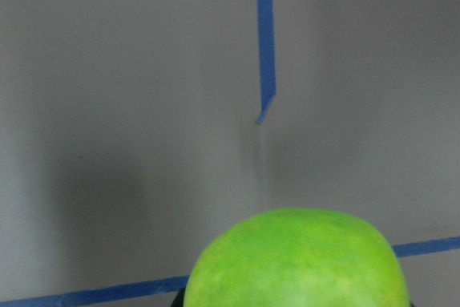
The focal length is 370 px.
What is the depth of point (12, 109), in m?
0.210
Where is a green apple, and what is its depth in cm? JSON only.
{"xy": [298, 282], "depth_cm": 11.7}
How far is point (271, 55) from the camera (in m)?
0.228
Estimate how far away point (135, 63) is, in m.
0.217
